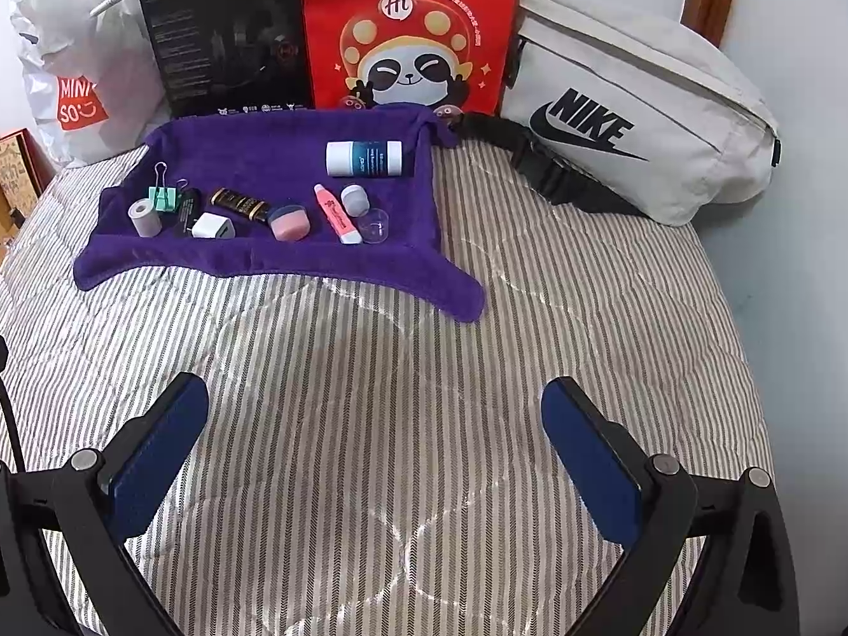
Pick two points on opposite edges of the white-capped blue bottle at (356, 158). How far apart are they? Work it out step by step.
True span: about 7.5 cm
Endpoints: (325, 159), (402, 158)
Span in the image = sqrt((402 - 325)^2 + (159 - 158)^2) = 77 px
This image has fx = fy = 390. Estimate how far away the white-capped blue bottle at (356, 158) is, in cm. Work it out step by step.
Depth = focal length * true span / span in the image = 390 * 7.5 / 77 = 38.0 cm
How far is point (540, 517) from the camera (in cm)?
20.0
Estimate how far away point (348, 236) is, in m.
0.332
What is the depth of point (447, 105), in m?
0.438
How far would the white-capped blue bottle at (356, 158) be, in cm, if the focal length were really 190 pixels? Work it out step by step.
Depth = focal length * true span / span in the image = 190 * 7.5 / 77 = 18.5 cm
